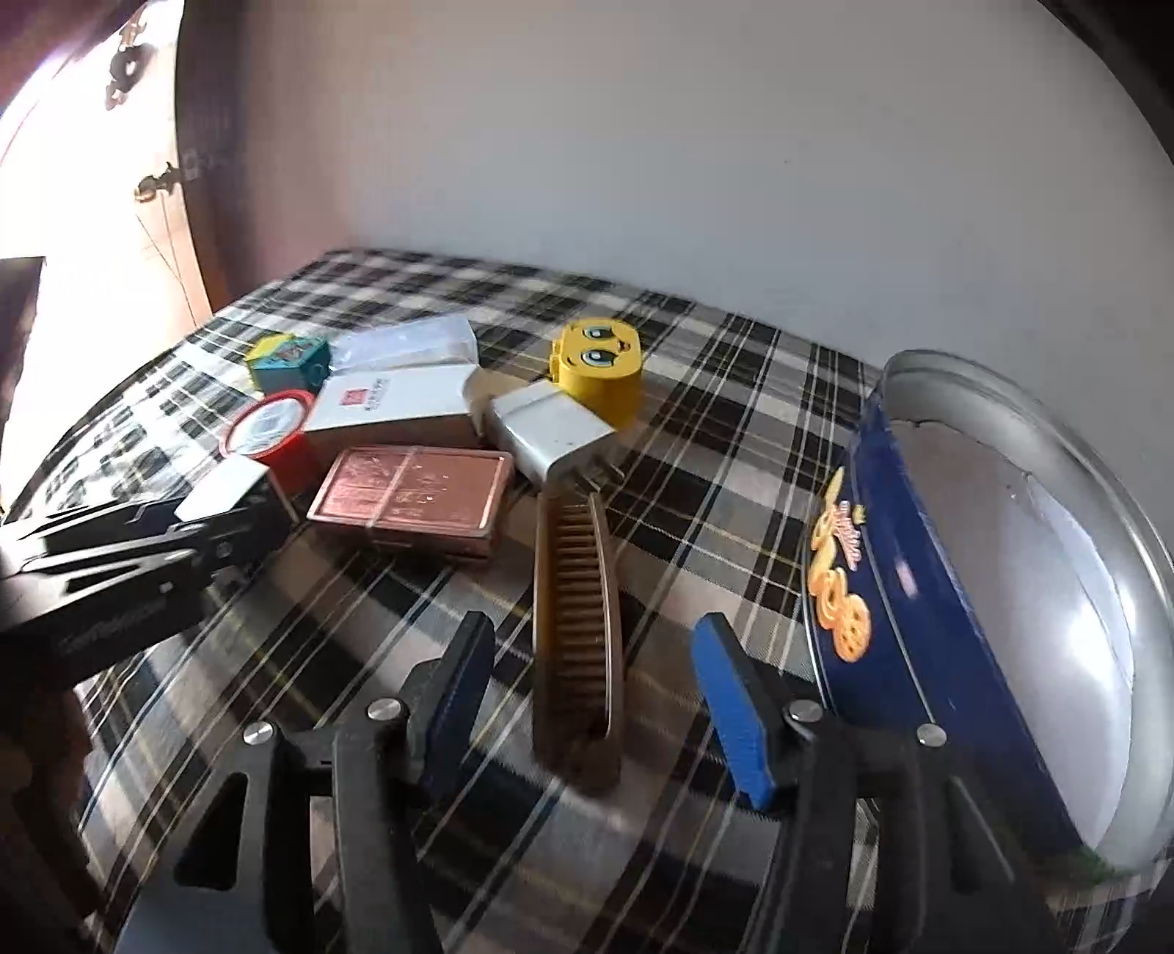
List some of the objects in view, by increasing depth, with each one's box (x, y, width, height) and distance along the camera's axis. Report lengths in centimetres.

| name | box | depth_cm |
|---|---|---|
| brown comb | [533, 493, 91, 299] | 11.3 |
| pink rectangular box | [308, 445, 206, 114] | 15.1 |
| red round container | [219, 390, 102, 106] | 16.5 |
| white cardboard box | [303, 364, 181, 101] | 17.1 |
| white power adapter | [486, 379, 137, 113] | 17.2 |
| teal yellow cube | [250, 337, 80, 58] | 19.3 |
| yellow cartoon toy | [550, 318, 92, 112] | 19.3 |
| clear plastic case | [330, 313, 148, 61] | 21.9 |

